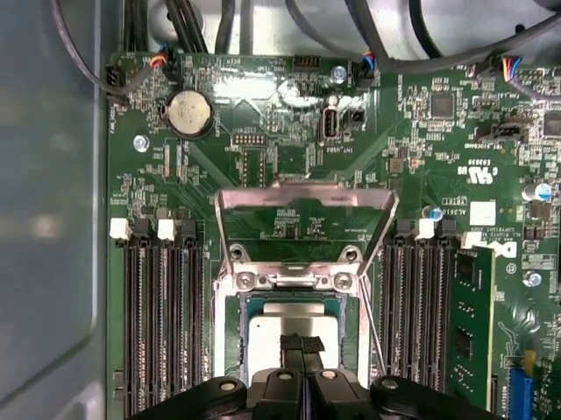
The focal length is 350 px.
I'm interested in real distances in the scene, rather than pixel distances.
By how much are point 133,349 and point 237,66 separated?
14.7cm

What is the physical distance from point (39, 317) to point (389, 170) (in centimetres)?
15.9

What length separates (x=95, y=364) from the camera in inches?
6.34

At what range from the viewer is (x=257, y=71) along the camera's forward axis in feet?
0.553

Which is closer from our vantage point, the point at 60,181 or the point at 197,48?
the point at 60,181

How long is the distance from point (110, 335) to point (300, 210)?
11.1 cm

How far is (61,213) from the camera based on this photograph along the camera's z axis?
0.448ft

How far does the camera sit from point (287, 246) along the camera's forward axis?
0.171 metres

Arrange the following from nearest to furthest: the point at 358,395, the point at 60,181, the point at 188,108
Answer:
1. the point at 358,395
2. the point at 60,181
3. the point at 188,108

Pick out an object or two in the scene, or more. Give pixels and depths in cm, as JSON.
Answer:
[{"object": "cpu", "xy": [265, 335], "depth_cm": 16.3}]

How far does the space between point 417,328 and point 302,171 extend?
0.317 feet

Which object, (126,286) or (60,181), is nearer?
(60,181)

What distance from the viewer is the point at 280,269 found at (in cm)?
16.5

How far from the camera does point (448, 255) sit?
16.7 cm

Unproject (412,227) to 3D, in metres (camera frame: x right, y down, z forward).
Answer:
(0.063, 0.006, 0.165)

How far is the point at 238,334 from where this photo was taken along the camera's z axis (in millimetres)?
169

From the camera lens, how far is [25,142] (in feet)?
0.377

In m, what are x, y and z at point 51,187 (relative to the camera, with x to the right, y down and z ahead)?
(-0.086, -0.010, 0.129)
